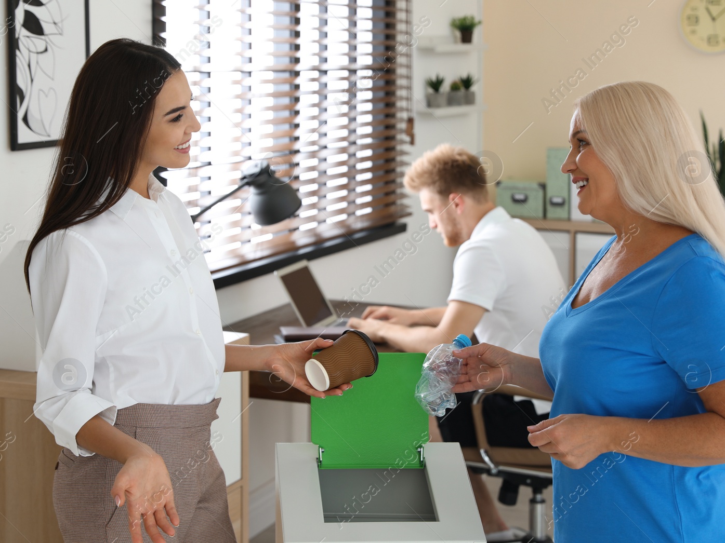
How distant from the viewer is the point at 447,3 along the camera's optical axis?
4299 mm

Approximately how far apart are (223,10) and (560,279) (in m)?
1.50

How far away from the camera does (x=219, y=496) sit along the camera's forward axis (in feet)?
4.84

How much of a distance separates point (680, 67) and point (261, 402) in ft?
9.90

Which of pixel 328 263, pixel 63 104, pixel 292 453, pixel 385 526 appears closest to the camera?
pixel 385 526

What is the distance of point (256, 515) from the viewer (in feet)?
10.1

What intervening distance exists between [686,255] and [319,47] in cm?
246

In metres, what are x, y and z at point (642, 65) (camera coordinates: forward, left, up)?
(4.46, -1.59, 1.17)

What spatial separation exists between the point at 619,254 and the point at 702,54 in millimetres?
3470

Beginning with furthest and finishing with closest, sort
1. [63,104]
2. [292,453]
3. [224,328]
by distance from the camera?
[224,328] > [63,104] > [292,453]

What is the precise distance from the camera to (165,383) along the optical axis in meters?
1.33

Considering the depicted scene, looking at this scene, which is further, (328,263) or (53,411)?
(328,263)

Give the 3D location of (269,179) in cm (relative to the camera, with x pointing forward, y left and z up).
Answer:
(259, 30, 30)

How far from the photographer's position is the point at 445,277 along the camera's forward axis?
4.63 m

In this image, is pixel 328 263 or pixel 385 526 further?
pixel 328 263

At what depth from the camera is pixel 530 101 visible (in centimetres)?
480

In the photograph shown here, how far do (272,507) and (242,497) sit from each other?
1.00 meters

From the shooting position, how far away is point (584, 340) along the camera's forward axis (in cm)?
130

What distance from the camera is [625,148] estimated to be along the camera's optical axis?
127 cm

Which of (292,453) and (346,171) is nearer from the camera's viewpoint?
(292,453)

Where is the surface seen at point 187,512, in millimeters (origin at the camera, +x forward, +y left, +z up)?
(1376, 302, -416)

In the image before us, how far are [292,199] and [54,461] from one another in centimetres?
115

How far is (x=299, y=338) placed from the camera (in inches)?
98.8
